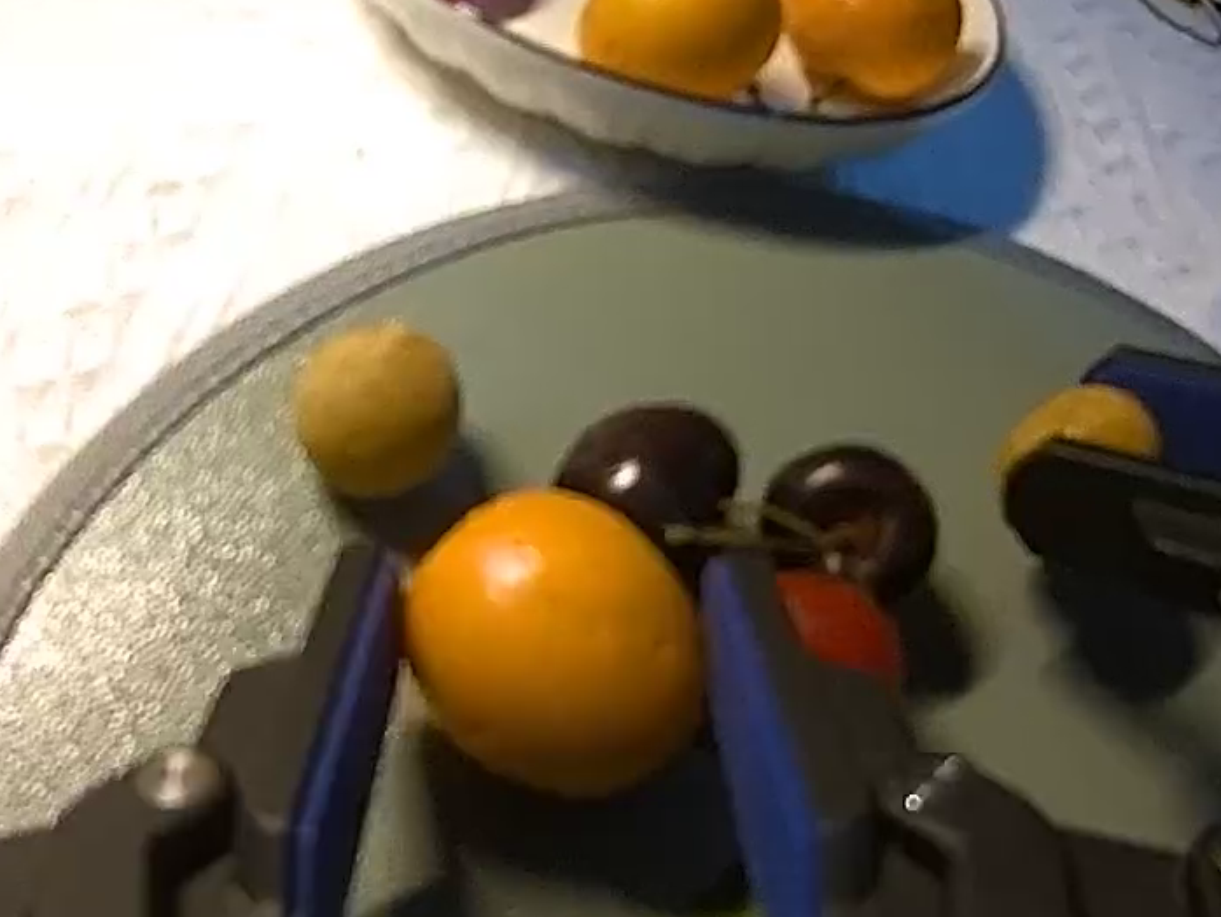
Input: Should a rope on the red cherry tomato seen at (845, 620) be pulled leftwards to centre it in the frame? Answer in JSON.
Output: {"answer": "yes"}
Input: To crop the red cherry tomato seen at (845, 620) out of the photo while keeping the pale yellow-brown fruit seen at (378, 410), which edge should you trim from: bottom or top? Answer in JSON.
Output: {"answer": "bottom"}
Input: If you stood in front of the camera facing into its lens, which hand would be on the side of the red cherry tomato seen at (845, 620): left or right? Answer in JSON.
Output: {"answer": "left"}
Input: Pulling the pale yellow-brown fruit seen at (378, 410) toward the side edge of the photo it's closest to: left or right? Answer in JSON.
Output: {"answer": "left"}
